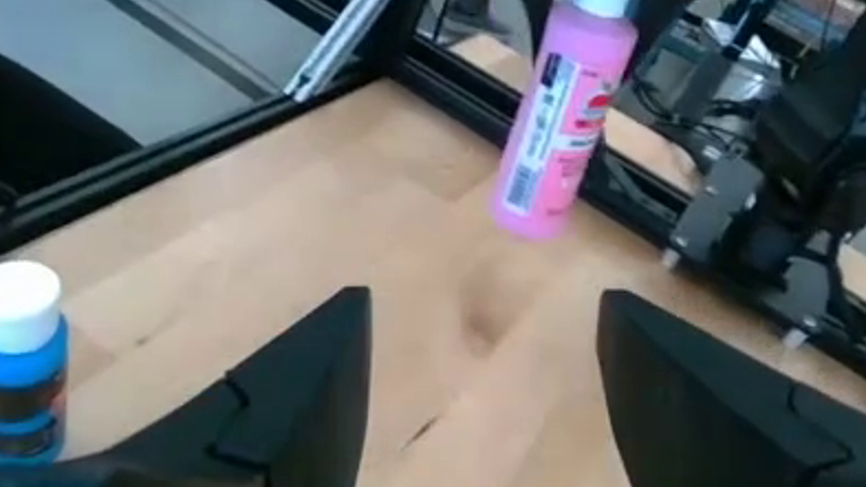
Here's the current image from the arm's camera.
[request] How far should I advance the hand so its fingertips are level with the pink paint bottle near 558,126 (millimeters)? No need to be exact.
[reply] 274 millimeters
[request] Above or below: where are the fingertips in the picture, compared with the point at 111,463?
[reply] above
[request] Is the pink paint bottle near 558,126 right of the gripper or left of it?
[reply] right
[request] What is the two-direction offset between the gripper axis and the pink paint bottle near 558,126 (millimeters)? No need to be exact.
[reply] right: 59 millimeters; down: 43 millimeters
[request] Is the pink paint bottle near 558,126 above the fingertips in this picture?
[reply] yes
